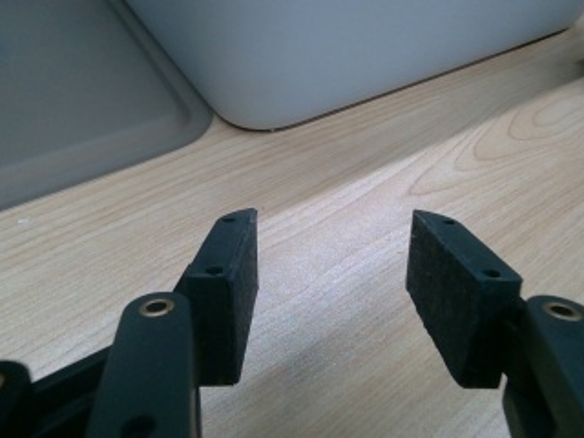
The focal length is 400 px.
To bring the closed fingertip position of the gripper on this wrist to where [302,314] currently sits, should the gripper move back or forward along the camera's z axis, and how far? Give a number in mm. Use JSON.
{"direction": "forward", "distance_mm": 23}

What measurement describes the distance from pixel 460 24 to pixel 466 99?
0.040 metres

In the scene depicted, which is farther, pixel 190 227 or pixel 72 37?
pixel 72 37

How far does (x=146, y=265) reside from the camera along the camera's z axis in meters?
0.146

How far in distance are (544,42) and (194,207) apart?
273 mm

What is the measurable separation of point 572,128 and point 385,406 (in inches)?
7.39

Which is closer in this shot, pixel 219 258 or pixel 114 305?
pixel 219 258

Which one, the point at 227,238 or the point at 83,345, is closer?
the point at 227,238

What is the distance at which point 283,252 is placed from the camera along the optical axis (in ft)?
0.500

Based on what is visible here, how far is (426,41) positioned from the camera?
205 mm

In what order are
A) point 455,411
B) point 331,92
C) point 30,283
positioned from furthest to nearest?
point 331,92, point 30,283, point 455,411

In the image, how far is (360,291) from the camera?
14.3 centimetres

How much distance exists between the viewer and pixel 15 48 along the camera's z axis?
232 millimetres

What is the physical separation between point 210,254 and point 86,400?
32mm

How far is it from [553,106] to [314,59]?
150mm

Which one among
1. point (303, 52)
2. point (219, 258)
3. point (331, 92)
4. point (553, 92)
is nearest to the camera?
point (219, 258)

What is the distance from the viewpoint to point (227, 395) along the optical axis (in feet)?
0.390

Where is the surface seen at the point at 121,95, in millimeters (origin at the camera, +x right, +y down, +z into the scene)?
(-90, -65, 209)

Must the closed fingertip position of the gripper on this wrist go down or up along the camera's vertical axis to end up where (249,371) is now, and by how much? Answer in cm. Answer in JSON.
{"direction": "down", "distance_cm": 4.0}

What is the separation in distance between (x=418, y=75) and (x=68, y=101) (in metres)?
0.189

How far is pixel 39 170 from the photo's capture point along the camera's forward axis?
0.173 meters

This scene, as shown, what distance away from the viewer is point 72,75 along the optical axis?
218mm

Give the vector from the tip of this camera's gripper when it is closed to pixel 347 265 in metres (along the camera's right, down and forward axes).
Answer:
(0.010, 0.010, 0.036)

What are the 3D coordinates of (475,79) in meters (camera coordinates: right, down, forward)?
(0.112, -0.085, 0.239)

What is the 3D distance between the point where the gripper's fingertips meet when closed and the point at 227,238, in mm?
37

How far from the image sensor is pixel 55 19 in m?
0.256

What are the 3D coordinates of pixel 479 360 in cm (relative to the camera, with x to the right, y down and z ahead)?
(3.6, 2.7, 7.5)
